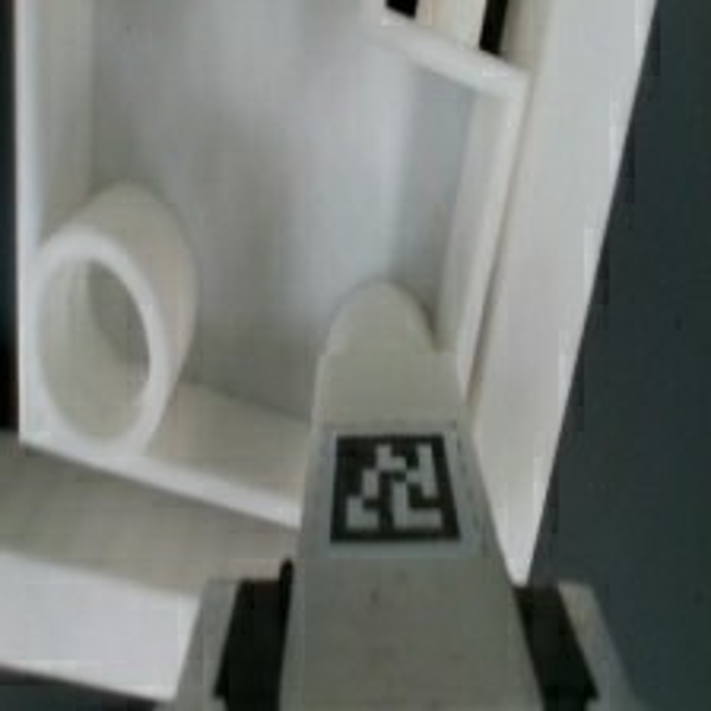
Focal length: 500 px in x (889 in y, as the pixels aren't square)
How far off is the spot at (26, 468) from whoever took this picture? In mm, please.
141
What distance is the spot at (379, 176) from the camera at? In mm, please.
136
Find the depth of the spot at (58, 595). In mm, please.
128
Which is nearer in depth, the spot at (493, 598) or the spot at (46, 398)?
spot at (493, 598)
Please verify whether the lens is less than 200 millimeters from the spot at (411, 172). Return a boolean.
True
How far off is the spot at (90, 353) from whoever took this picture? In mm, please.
135
